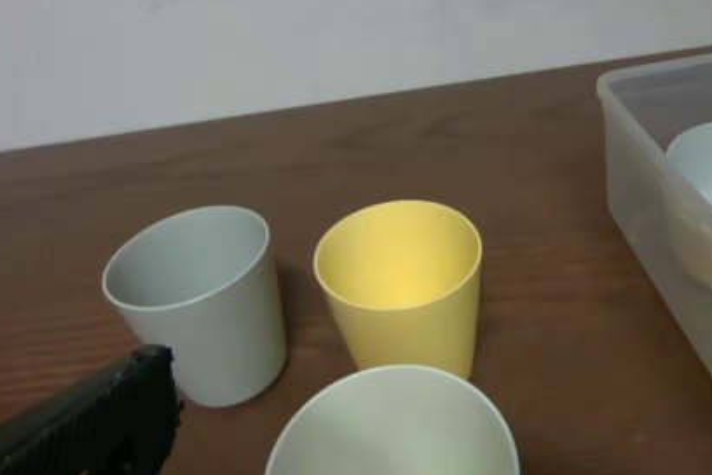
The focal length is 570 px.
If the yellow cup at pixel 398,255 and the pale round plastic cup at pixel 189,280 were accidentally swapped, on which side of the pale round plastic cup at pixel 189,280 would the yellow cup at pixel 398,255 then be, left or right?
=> left
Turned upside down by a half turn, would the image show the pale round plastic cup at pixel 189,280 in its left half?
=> no
